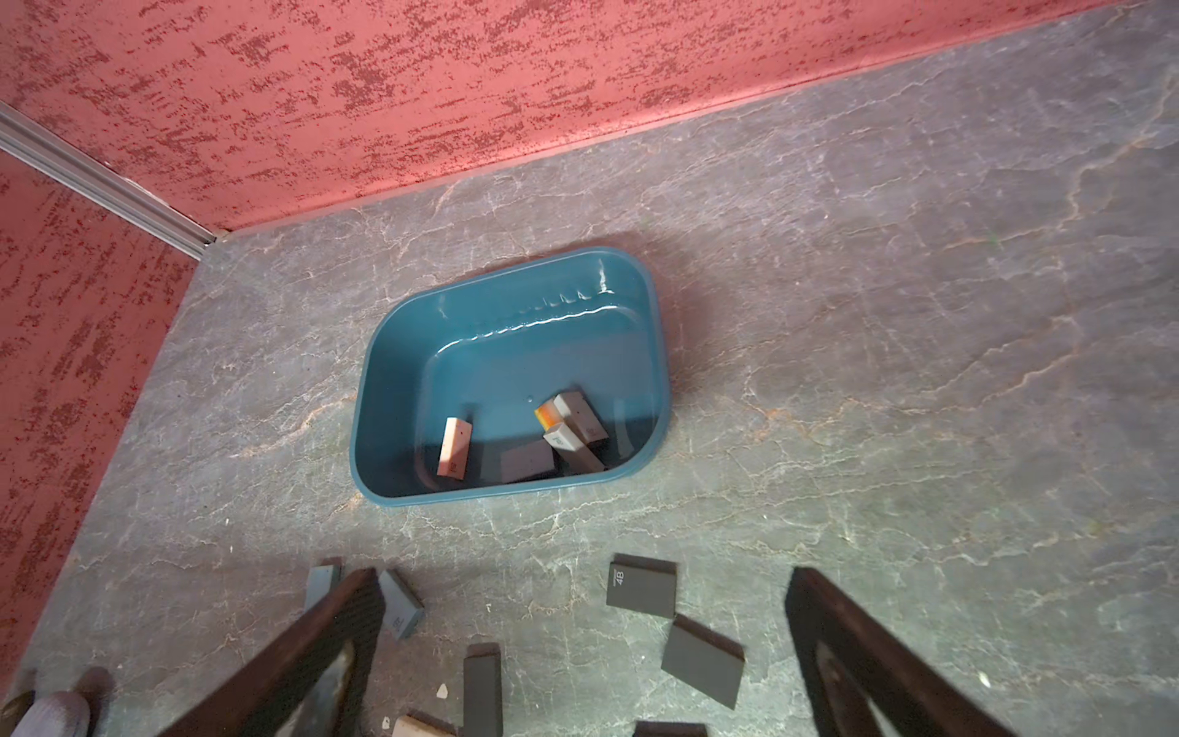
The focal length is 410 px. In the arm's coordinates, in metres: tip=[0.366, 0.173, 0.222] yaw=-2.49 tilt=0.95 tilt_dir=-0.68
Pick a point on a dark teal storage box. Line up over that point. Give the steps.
Dark teal storage box: pixel (382, 382)
Spot straight below the gripper: (686, 584)
Offset right in the image ≈ -0.232 m
Offset up in the image ≈ 0.141 m
Image right, in the arm's axes = (cos(yaw), sin(yaw)) = (cos(-2.49), sin(-2.49)) = (-0.795, -0.606)
Image up, in the arm's axes = (-sin(yaw), cos(yaw)) = (0.606, -0.795)
Move = offset right * image right + offset up * image up = -0.232 * (-0.795, -0.606) + 0.141 * (0.606, -0.795) = (0.270, 0.028) m
Target = tip + move = (0.366, 0.173) + (0.270, 0.028) = (0.636, 0.201) m
Distance to move = sqrt(0.270^2 + 0.028^2) = 0.271 m
Already lined up (within 0.02 m)? 0.271 >= 0.02, so no
